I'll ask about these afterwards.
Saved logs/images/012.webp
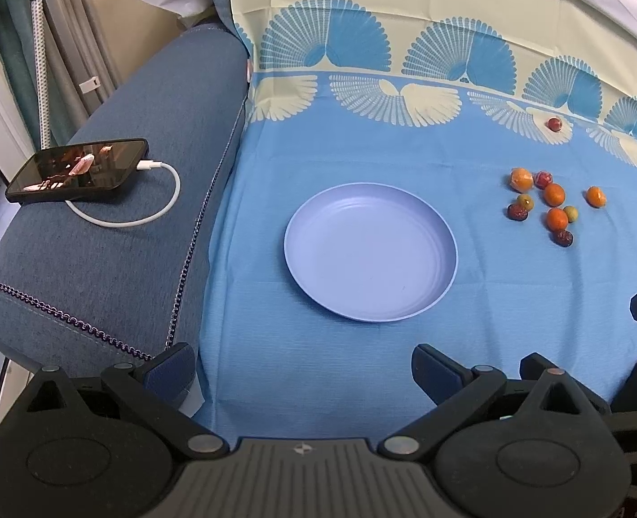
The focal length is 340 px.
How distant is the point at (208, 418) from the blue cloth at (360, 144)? 18.0 inches
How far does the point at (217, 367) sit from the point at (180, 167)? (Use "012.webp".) 8.5 inches
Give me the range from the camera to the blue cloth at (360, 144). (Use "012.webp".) 20.8 inches
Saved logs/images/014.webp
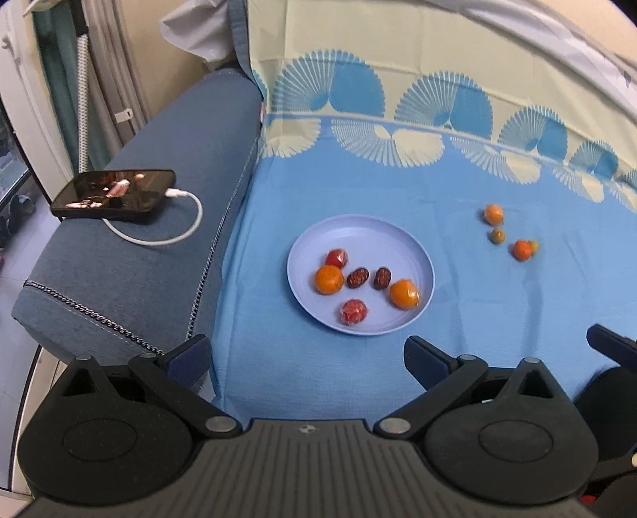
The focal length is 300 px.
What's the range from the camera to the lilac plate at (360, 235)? 17.5 inches
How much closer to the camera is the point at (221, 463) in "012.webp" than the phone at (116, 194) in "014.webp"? 8.5 inches
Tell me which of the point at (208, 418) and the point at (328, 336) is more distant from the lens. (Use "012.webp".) the point at (328, 336)
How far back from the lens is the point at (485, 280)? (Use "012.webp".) 14.4 inches
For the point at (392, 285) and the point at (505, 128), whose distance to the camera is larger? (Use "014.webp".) the point at (505, 128)
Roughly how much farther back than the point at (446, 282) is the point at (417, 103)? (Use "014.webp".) 8.1 inches
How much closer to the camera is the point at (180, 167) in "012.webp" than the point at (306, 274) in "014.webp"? 2.5 inches
